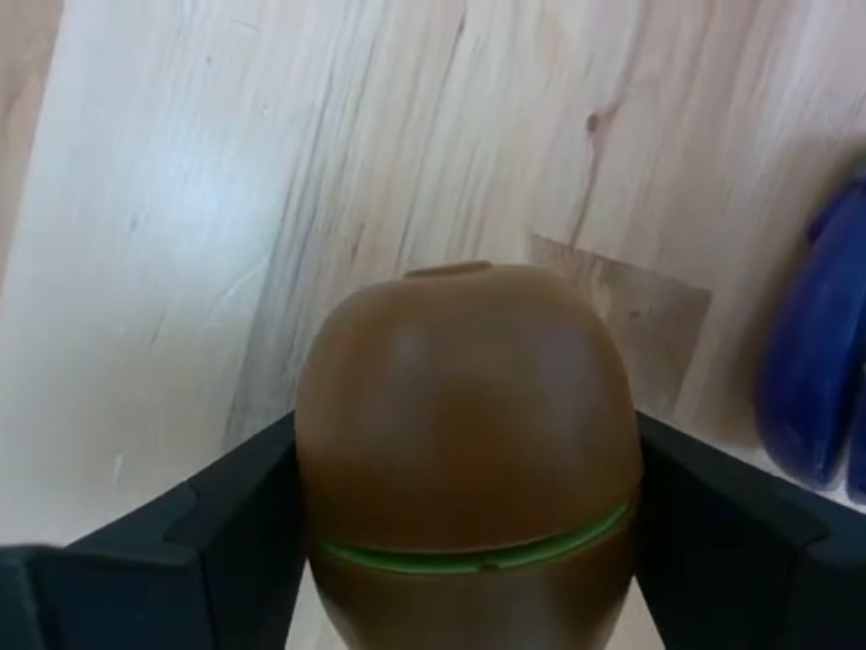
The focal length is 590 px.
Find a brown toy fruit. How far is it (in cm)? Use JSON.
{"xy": [471, 452], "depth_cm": 7.5}
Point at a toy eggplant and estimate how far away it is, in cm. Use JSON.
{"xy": [863, 390], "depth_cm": 9.7}
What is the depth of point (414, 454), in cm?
7.5
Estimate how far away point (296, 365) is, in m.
0.112
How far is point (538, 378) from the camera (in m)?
0.076
